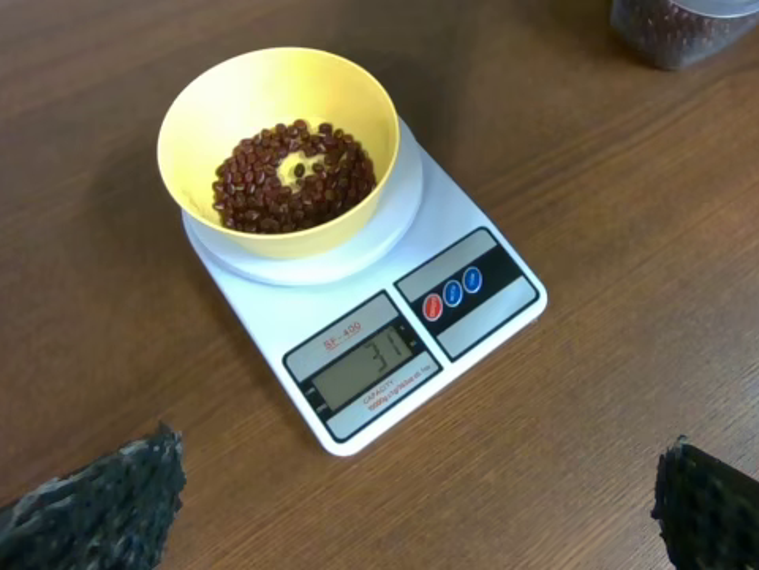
How far are the pincers' tips from the blue TARE button at (470,277)?
=> About 0.211 m from the blue TARE button at (470,277).
In the wrist camera, up or down from the end effector centerline, how far is the bowl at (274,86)?
=> About 0.046 m up.
How far is the display at (383,353) from the end effector fingertips?
=> Distance is 0.187 m.
